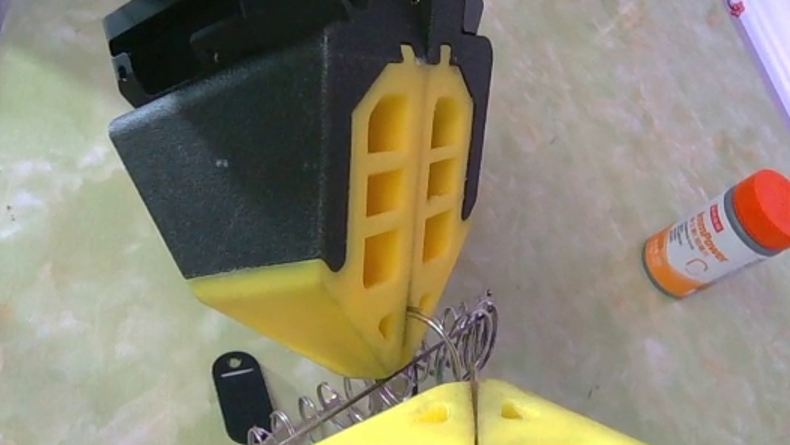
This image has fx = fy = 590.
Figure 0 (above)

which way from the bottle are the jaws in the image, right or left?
left
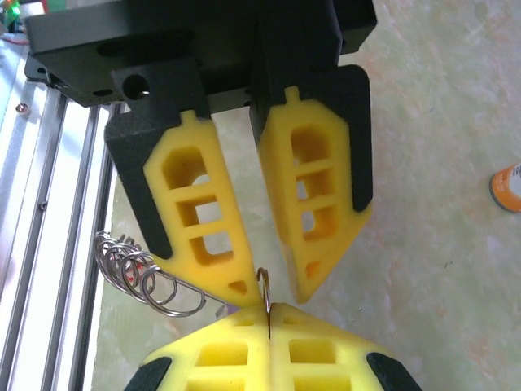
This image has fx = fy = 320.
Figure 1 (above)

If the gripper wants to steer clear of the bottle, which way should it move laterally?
left
